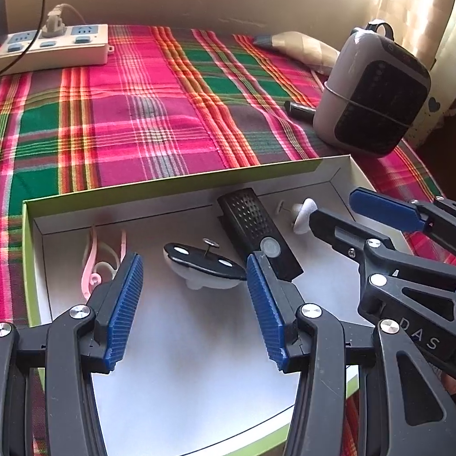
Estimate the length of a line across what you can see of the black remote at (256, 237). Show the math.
True span ≈ 2.8 cm
Edges: (236, 250), (276, 226)
Span in pixels = √((276 − 236)² + (250 − 226)²) = 47 px
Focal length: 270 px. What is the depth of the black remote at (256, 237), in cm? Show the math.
Distance from the camera = focal length × true span / span in pixels = 270 × 2.8 / 47 = 16.1 cm
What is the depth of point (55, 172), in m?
0.174
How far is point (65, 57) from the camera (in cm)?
24.9
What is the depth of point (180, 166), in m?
0.202
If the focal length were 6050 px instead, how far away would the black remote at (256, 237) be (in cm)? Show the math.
Distance from the camera = focal length × true span / span in pixels = 6050 × 2.8 / 47 = 360.4 cm
